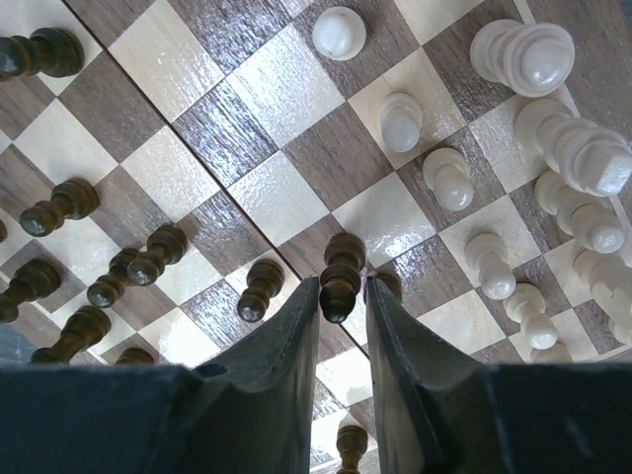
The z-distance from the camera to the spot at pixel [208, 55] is 14.7 cm.
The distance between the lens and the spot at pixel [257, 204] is 17.0 cm.
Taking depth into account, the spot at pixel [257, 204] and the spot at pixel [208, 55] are 5.6 cm apart.
